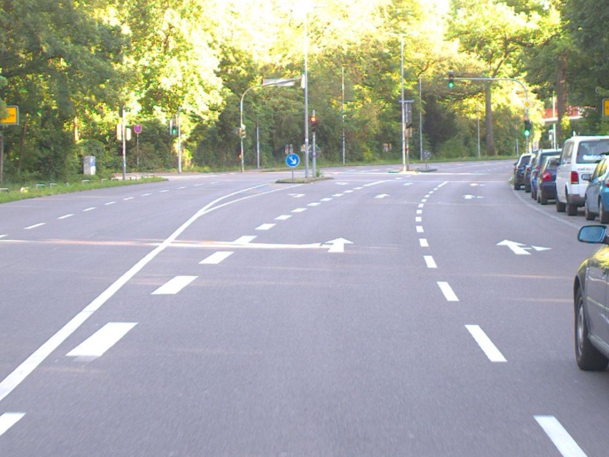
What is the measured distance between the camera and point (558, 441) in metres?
10.5

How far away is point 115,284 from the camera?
21.8 meters

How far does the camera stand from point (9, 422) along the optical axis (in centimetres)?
1098

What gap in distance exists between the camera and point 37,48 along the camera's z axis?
78091 millimetres

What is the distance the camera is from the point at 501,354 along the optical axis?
14.9 meters

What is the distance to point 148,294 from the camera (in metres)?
20.1

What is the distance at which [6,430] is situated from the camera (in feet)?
34.8

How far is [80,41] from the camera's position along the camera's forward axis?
7899 cm
